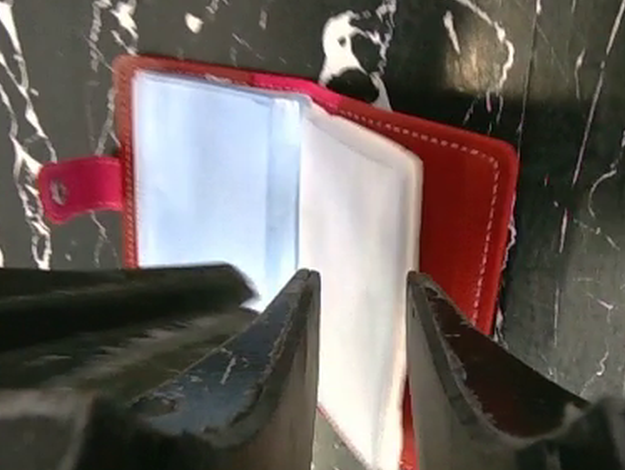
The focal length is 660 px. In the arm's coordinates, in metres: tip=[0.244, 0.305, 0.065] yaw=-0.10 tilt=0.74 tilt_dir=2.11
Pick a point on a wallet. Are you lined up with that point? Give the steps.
Wallet: pixel (268, 174)
Where the gripper would land if lowered straight down: (456, 224)
Offset right in the image ≈ -0.061 m
Offset up in the image ≈ 0.011 m
Image right, in the arm's axes = (cos(yaw), sin(yaw)) = (cos(-0.10), sin(-0.10)) = (0.995, -0.100)
Image up, in the arm's axes = (-sin(yaw), cos(yaw)) = (0.100, 0.995)
Move = offset right × image right + offset up × image up = -0.061 × (0.995, -0.100) + 0.011 × (0.100, 0.995) = (-0.060, 0.017) m
Target = tip + move = (0.244, 0.305) + (-0.060, 0.017) = (0.184, 0.322) m
Length of the move = √((-0.060)² + 0.017²) = 0.062 m
Lined up (within 0.02 m)? 0.062 ≥ 0.02, so no
